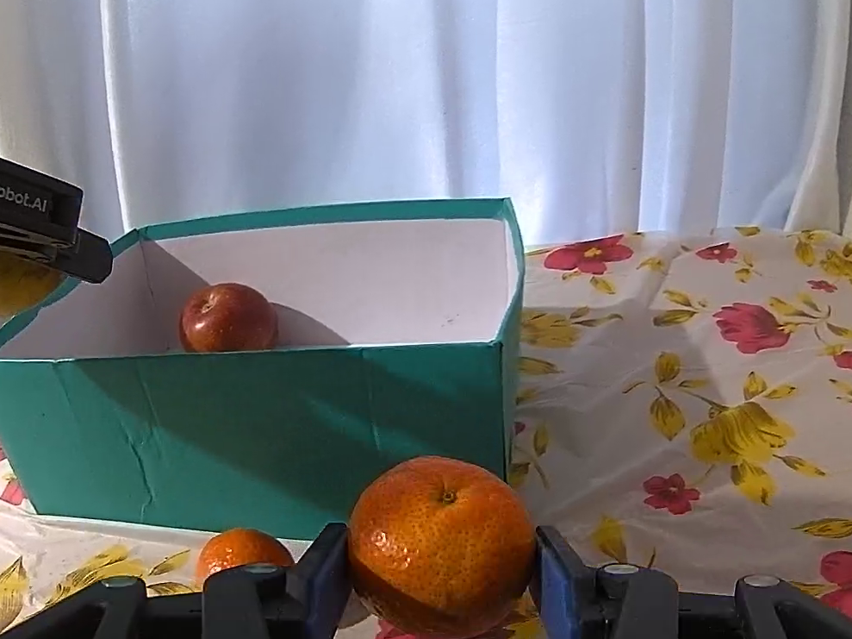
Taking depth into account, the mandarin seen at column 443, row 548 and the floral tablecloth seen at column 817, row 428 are thirty-three centimetres apart.
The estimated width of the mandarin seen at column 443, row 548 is four centimetres.
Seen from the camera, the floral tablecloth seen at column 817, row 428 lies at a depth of thirty-five centimetres.
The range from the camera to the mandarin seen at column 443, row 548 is twelve centimetres.
